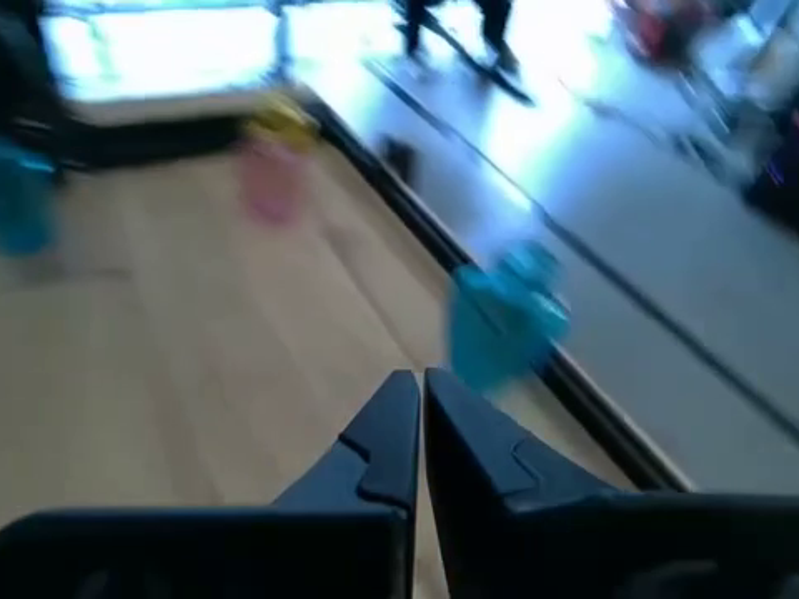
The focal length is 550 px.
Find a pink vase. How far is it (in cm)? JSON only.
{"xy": [270, 163], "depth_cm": 55.4}
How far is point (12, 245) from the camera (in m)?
0.496
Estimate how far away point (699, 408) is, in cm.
160.7
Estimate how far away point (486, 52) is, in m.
3.386
